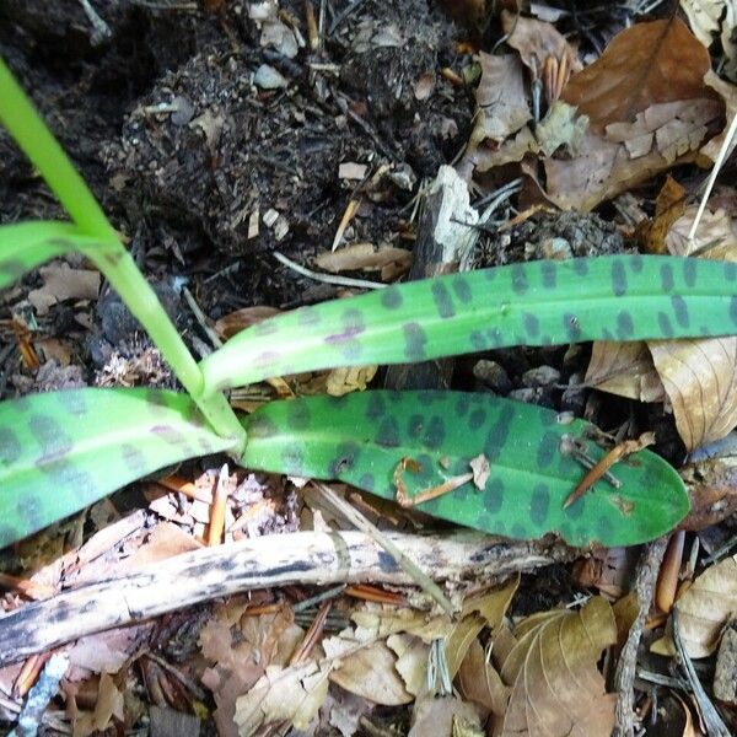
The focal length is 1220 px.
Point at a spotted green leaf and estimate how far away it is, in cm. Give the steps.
Location: (447, 455)
Endpoints: (248, 418), (687, 506)
Apparent span = √((687 - 248)² + (506 - 418)²) = 448 px
True span ≈ 9.7 cm
Depth = focal length × true span / apparent span = 1220 × 9.7 / 448 = 26.4 cm
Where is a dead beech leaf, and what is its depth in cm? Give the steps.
Location: (630, 152)
Endpoints: (548, 195), (721, 106)
Apparent span = √((721 - 548)² + (195 - 106)²) = 195 px
True span ≈ 4.8 cm
Depth = focal length × true span / apparent span = 1220 × 4.8 / 195 = 30.0 cm
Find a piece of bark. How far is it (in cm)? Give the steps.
Location: (439, 262)
Endpoints: (417, 387), (453, 168)
Apparent span = √((453 - 417)² + (387 - 168)²) = 222 px
True span ≈ 5.2 cm
Depth = focal length × true span / apparent span = 1220 × 5.2 / 222 = 28.6 cm
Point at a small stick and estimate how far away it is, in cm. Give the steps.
Location: (388, 547)
Endpoints: (312, 482), (453, 609)
Apparent span = √((453 - 312)² + (609 - 482)²) = 190 px
True span ≈ 4.1 cm
Depth = focal length × true span / apparent span = 1220 × 4.1 / 190 = 26.3 cm
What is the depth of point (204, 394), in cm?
25.5
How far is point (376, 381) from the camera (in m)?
0.284
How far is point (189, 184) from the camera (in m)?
0.285
